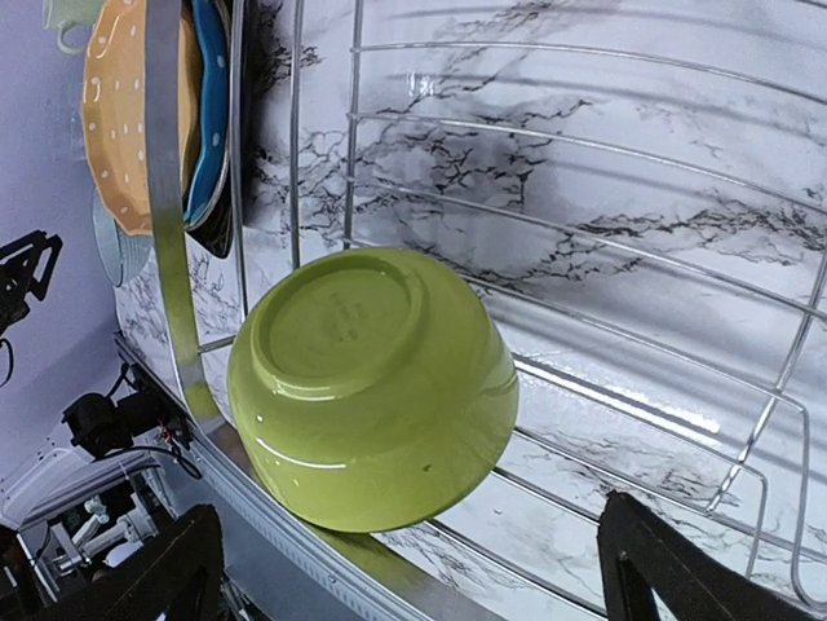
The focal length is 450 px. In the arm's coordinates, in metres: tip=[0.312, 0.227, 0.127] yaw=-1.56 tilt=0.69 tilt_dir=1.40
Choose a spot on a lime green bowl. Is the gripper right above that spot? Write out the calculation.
Lime green bowl: pixel (375, 387)
Going straight down, the gripper lands at: (581, 353)
Gap right in the picture ≈ -0.031 m
Gap up in the picture ≈ 0.017 m, ignoring height (the point only appears below the landing spot because of the viewpoint)
Picture right, in the arm's axes = (cos(yaw), sin(yaw)) = (cos(-1.56), sin(-1.56)) = (0.011, -1.000)
Picture up, in the arm's axes = (-sin(yaw), cos(yaw)) = (1.000, 0.011)
Move = gap right · picture right + gap up · picture up = -0.031 · (0.011, -1.000) + 0.017 · (1.000, 0.011) = (0.017, 0.031) m
Goal = tip + move = (0.312, 0.227) + (0.017, 0.031) = (0.329, 0.258) m
Length of the move = √(0.017² + 0.031²) = 0.035 m
Lined up (within 0.02 m)? 0.035 ≥ 0.02, so no
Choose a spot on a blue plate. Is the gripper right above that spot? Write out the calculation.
Blue plate: pixel (208, 22)
Going straight down, the gripper lands at: (581, 353)
Gap right in the picture ≈ -0.203 m
Gap up in the picture ≈ 0.165 m
Picture right, in the arm's axes = (cos(yaw), sin(yaw)) = (cos(-1.56), sin(-1.56)) = (0.011, -1.000)
Picture up, in the arm's axes = (-sin(yaw), cos(yaw)) = (1.000, 0.011)
Move = gap right · picture right + gap up · picture up = -0.203 · (0.011, -1.000) + 0.165 · (1.000, 0.011) = (0.163, 0.205) m
Goal = tip + move = (0.312, 0.227) + (0.163, 0.205) = (0.475, 0.432) m
Length of the move = √(0.163² + 0.205²) = 0.262 m
Lined up (within 0.02 m)? 0.262 ≥ 0.02, so no
